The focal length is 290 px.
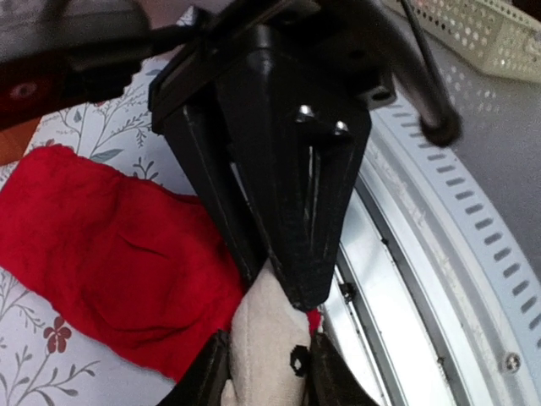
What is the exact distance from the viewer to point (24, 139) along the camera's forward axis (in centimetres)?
17.7

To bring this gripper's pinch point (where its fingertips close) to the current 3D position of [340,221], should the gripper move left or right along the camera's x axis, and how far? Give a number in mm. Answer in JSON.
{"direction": "right", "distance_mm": 24}

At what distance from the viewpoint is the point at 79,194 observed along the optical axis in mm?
132

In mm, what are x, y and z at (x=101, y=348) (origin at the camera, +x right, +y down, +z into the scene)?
(-72, 65, 99)

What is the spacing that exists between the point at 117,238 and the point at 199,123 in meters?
0.063

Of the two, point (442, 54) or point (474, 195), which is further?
point (442, 54)

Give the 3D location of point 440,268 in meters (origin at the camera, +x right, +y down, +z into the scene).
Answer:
(0.084, 0.034, 0.121)

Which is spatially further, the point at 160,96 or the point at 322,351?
the point at 160,96

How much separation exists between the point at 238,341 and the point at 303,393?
26mm

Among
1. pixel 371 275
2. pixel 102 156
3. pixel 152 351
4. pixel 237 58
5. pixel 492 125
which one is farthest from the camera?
pixel 492 125

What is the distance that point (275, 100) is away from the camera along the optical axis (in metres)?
0.072

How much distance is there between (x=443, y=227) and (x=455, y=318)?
0.049 meters

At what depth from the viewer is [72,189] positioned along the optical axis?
0.438 ft

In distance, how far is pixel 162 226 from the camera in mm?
117

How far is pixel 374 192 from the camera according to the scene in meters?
0.150

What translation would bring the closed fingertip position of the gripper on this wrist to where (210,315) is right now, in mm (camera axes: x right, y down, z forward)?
(-22, -8, 7)

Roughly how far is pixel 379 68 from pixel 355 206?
0.073 m

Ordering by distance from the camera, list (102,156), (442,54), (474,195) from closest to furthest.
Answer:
(474,195) → (102,156) → (442,54)

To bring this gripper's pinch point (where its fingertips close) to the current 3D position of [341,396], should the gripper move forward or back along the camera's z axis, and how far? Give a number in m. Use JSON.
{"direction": "back", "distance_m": 0.038}

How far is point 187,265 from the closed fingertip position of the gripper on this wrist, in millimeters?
44

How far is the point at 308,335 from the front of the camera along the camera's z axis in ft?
0.279

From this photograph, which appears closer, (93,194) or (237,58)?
(237,58)

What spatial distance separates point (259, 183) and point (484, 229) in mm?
138

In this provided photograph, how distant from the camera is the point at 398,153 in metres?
0.167

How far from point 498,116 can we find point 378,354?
0.244 meters

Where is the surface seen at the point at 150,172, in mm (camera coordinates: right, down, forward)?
(-69, -16, 160)

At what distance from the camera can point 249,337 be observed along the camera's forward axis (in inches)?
3.14
